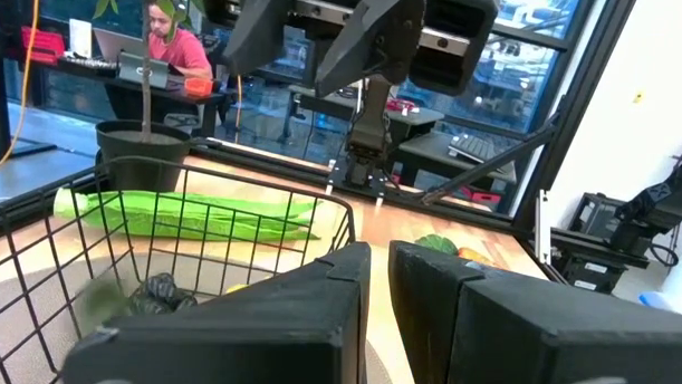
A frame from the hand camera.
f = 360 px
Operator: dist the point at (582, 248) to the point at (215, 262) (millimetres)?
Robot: Around 798 millimetres
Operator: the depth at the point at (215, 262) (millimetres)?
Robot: Around 442 millimetres
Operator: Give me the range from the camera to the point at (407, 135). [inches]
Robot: Around 53.0 inches
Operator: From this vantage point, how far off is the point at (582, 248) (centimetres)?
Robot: Around 81.2 centimetres
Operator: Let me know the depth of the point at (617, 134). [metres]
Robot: Around 3.366 metres
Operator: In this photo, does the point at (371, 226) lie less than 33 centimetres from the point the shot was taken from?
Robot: No
